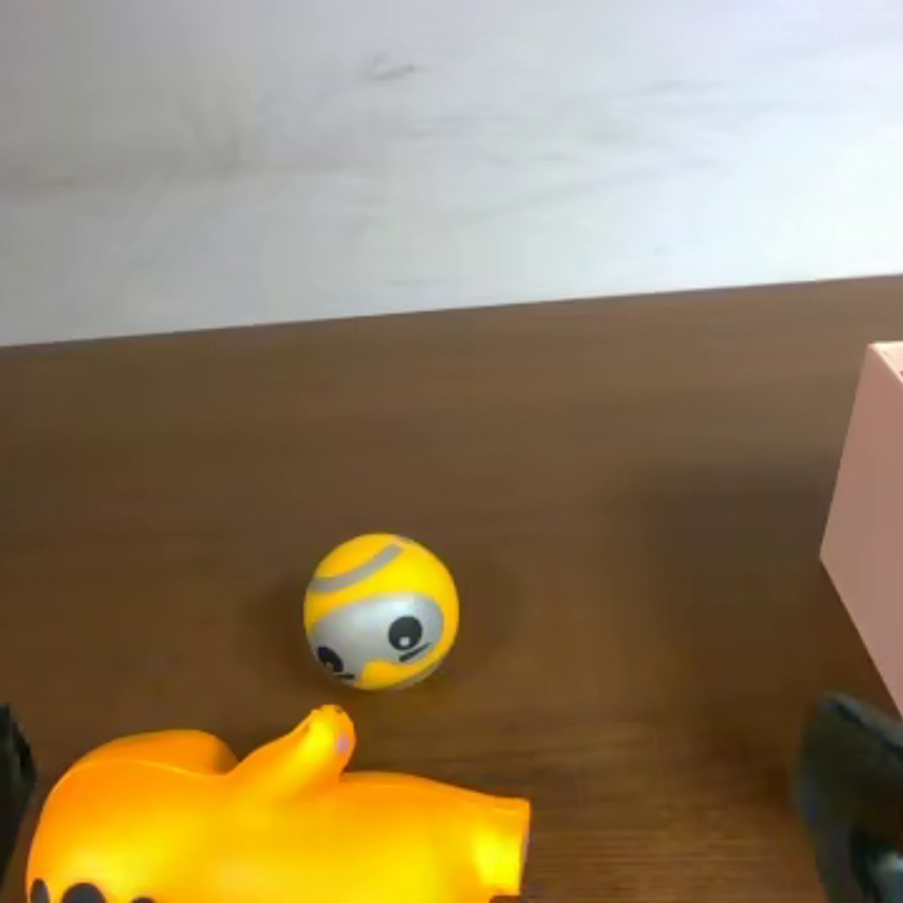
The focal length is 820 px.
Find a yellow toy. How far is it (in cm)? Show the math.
Location: (171, 829)
Edge pixels: (46, 805), (528, 805)
Span in the image = 528 - 46 = 482 px
Actual span: about 13.2 cm
Depth = focal length * actual span / span in the image = 820 * 13.2 / 482 = 22.5 cm
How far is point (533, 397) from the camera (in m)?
0.50
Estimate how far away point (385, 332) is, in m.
0.60
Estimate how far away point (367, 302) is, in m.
0.62
